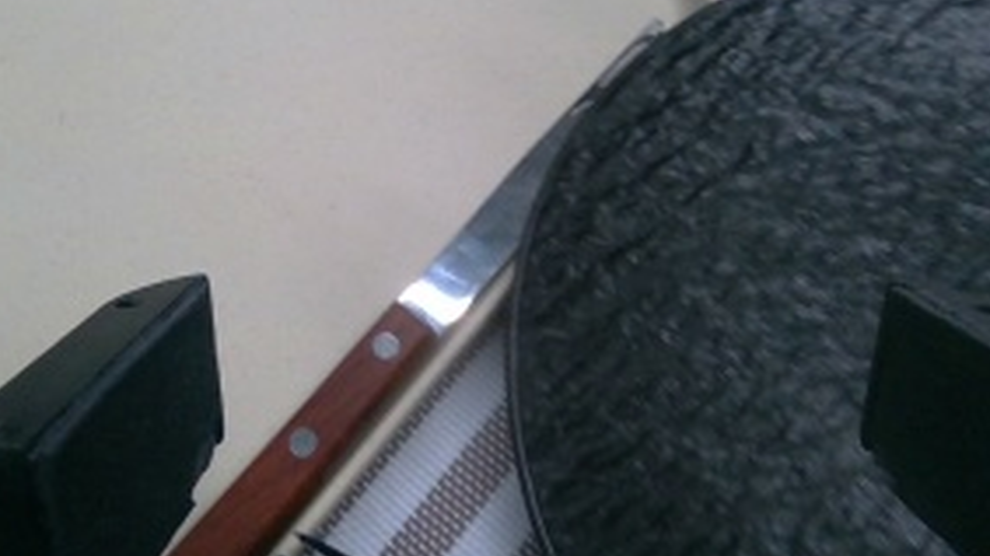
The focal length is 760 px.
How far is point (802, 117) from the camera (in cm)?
18.0
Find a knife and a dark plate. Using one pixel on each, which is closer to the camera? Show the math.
Knife: at (222, 550), depth ≈ 15.4 cm
Dark plate: at (921, 117), depth ≈ 17.9 cm
Comparison: 15.4 < 17.9
Closer: knife
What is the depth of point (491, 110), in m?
0.20
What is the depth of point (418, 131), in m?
0.20
